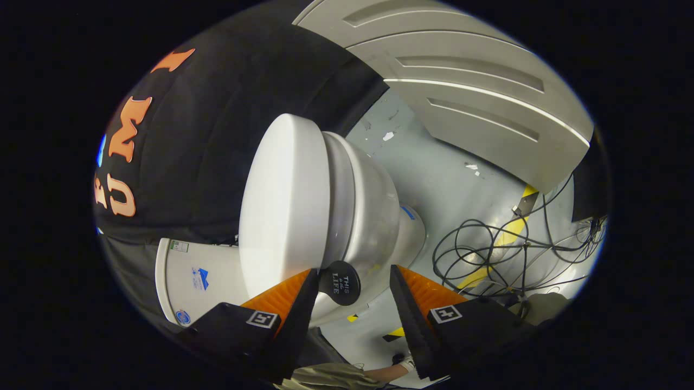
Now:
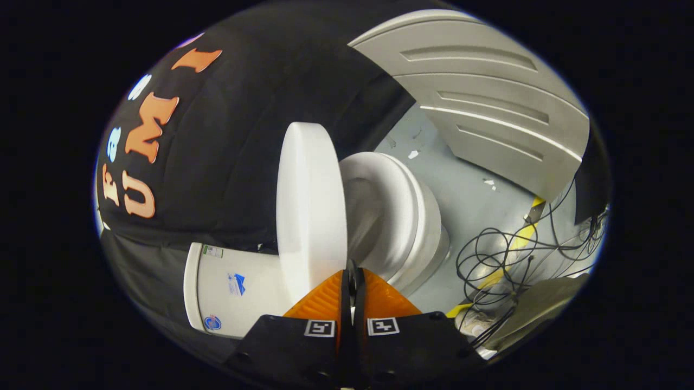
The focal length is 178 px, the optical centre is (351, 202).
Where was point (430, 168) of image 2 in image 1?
[407, 150]
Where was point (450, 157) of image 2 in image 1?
[427, 138]
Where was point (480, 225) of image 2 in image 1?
[462, 215]
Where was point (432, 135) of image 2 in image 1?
[409, 116]
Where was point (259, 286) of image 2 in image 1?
[221, 281]
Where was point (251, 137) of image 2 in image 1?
[219, 127]
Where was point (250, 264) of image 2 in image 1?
[213, 258]
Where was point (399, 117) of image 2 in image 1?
[376, 99]
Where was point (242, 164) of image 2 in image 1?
[210, 155]
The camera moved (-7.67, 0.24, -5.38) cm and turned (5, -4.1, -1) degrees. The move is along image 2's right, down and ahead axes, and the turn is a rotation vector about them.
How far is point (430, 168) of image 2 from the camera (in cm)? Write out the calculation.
Same point in image 1: (407, 150)
Lens distortion: too large to triangulate
Depth by eye ≈ 67.0 cm
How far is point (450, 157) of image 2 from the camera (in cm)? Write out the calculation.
Same point in image 1: (427, 138)
Lens distortion: too large to triangulate
Depth by eye ≈ 60.8 cm
